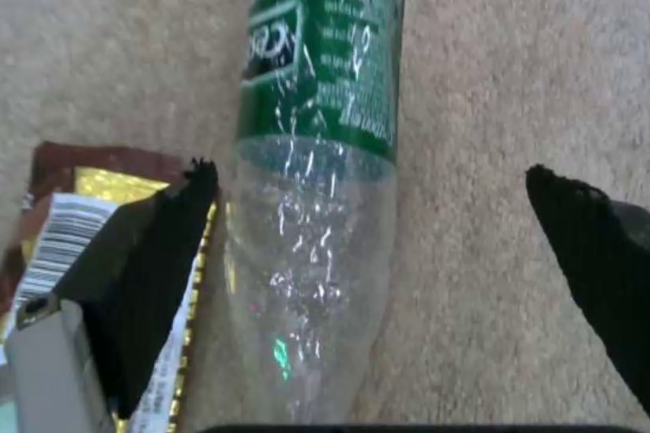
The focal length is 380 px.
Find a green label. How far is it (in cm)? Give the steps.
Location: (325, 23)
Edge pixels: (249, 31), (400, 49)
Span in pixels = √((400 - 249)² + (49 - 31)²) = 152 px
True span ≈ 5.3 cm
Depth = focal length × true span / span in pixels = 380 × 5.3 / 152 = 13.2 cm
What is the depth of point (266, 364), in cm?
12.5
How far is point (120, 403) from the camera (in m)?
0.075
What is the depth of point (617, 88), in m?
0.216
